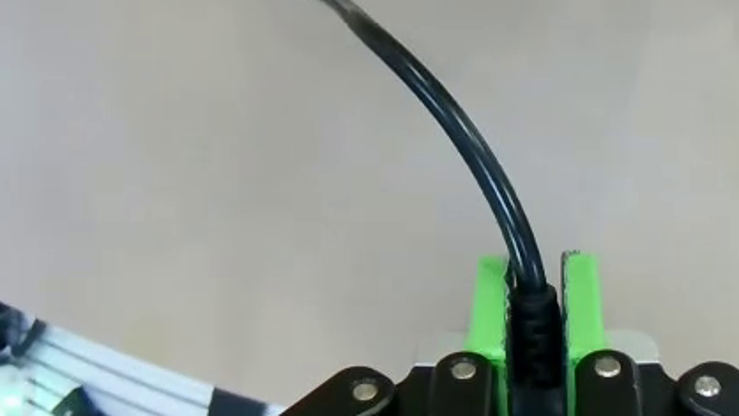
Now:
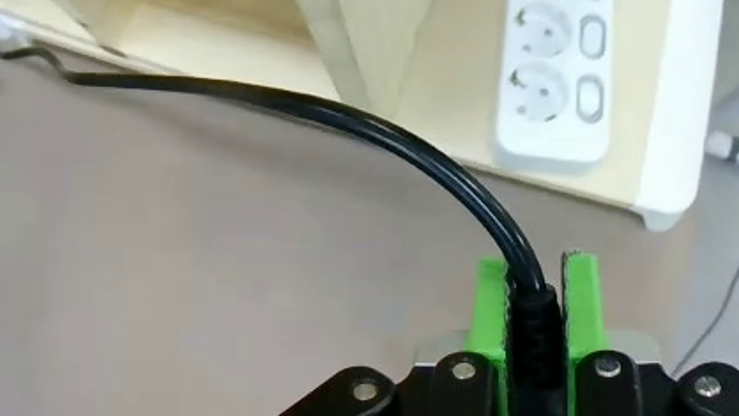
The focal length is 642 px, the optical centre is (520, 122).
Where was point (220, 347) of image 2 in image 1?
[547, 125]
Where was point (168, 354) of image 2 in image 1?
[491, 145]
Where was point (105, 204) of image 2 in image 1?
[394, 14]
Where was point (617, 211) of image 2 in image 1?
out of view
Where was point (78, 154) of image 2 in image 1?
out of view
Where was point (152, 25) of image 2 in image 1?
out of view
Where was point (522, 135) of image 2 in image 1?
out of view
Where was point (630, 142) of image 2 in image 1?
out of view
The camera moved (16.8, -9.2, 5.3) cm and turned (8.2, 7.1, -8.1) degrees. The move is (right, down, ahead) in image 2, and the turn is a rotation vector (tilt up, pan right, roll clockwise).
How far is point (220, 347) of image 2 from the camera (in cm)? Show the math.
In image 1: (547, 125)
Lens distortion: too large to triangulate
Depth by eye ~ 39.6 cm
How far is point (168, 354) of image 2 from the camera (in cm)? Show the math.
In image 1: (491, 145)
Lens distortion: too large to triangulate
Depth by eye ~ 38.9 cm
